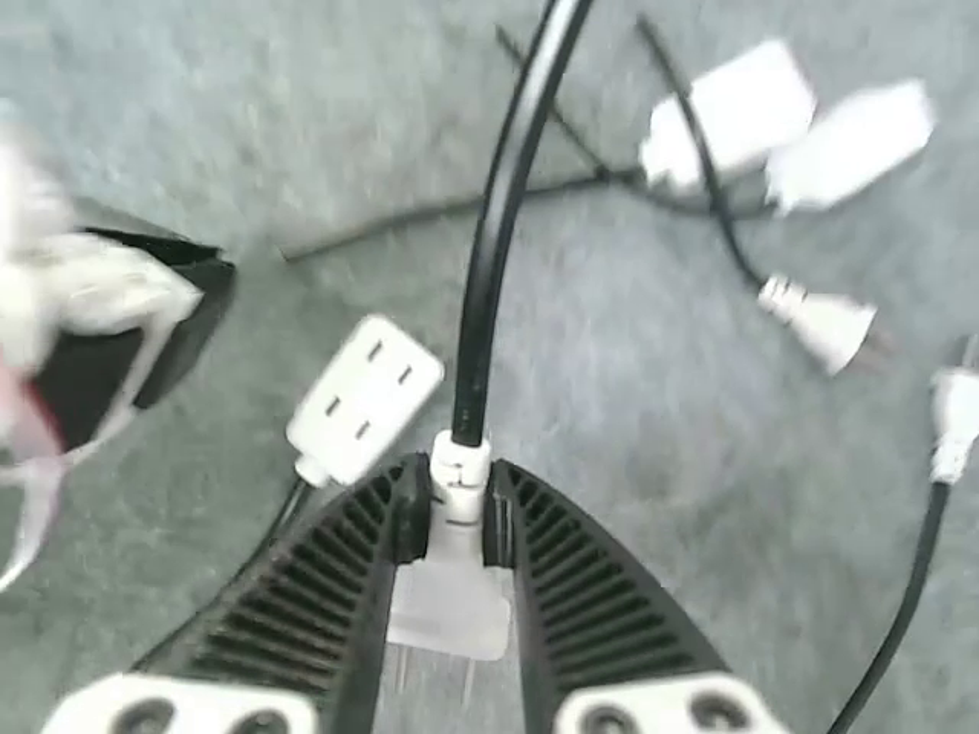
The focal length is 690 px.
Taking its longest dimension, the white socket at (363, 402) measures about 5.9 cm.
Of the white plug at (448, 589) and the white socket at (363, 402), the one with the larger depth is the white socket.
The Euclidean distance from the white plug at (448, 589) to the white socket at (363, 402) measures 9.6 cm.
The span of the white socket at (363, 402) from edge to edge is 3.0 cm.
